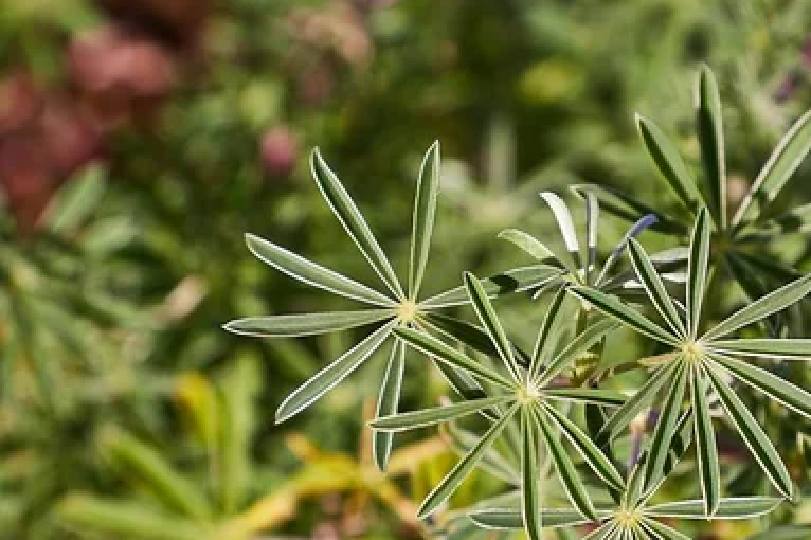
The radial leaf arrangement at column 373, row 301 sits 37.8 cm from the camera.
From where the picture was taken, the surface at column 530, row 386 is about 37.4 cm away.
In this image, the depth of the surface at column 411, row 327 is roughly 38.0 cm.
